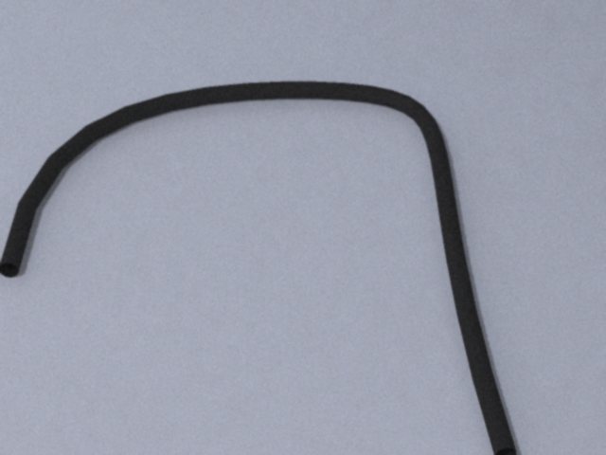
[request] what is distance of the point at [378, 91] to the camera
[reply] approx. 572 millimeters
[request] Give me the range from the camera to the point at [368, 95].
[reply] approx. 572 millimeters
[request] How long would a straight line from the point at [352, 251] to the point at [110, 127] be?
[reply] approx. 101 millimeters
